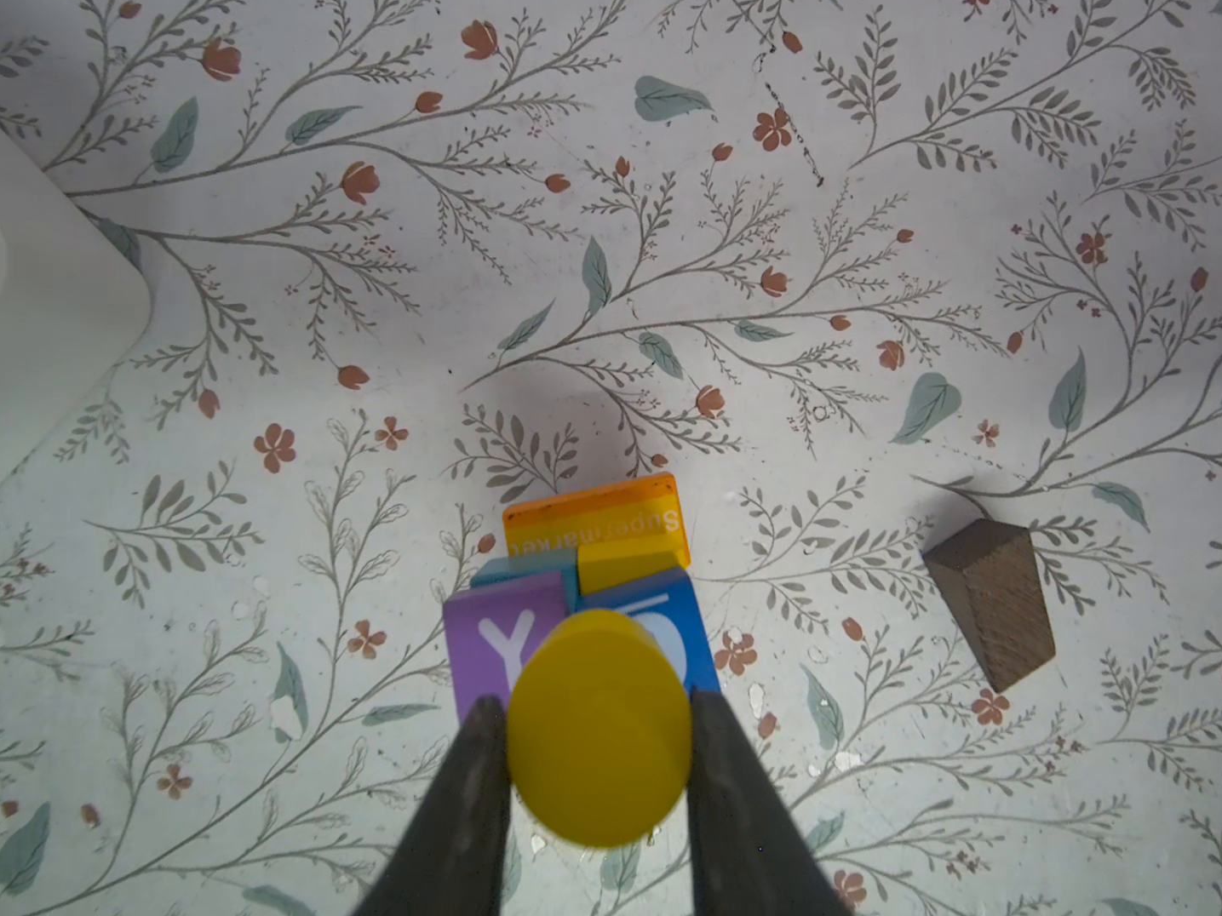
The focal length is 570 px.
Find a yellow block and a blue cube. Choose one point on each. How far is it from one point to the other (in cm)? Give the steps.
Yellow block: at (627, 510), depth ≈ 18.6 cm
Blue cube: at (661, 603), depth ≈ 14.0 cm
Difference in the image plane ≈ 1.5 cm
Depth difference = 18.6 - 14.0 = 4.6 cm
Straight-line distance = √(difference in the image plane² + depth difference²) = √(1.5² + 4.6²) = 4.8 cm
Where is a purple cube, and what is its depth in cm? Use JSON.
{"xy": [501, 616], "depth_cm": 14.0}
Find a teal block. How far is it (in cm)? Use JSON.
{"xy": [564, 560], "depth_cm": 16.0}
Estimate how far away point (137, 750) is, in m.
0.220
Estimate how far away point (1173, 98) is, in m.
0.246
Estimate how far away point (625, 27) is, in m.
0.241
